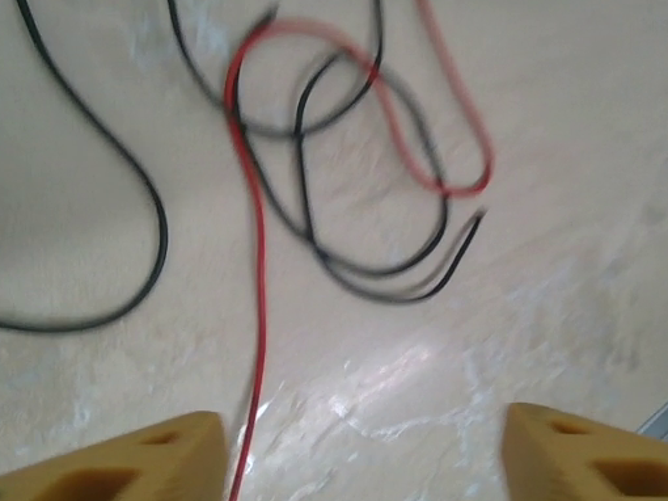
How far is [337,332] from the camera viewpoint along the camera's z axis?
0.24 meters

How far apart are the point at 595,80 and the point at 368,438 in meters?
0.26

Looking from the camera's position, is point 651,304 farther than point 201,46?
Yes

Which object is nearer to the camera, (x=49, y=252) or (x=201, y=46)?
(x=49, y=252)

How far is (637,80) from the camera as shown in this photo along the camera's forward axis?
1.111 ft

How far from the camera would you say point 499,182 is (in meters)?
0.28

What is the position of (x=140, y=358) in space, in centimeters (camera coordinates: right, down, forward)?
(-7.7, 4.3, 20.8)

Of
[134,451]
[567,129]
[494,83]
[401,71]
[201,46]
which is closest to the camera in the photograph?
[134,451]

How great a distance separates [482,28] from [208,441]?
276 millimetres

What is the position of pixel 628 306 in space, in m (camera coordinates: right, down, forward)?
(0.194, 0.037, 0.328)

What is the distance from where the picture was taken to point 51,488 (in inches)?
2.62

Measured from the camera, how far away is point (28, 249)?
193 mm

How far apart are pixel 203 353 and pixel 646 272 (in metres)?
0.29

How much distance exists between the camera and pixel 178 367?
21.3cm

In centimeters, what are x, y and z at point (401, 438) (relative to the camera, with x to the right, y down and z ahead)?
(3.4, 9.4, 25.6)

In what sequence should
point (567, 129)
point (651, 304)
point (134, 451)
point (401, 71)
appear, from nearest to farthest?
point (134, 451)
point (401, 71)
point (567, 129)
point (651, 304)

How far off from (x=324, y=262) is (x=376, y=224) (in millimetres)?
34

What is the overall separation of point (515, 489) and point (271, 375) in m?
0.16

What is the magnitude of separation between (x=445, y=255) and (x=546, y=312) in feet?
0.26

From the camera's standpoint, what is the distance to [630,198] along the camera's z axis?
33.2 cm

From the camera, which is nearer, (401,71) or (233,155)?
(233,155)

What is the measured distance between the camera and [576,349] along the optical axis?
307 mm

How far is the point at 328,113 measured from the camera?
0.798 feet
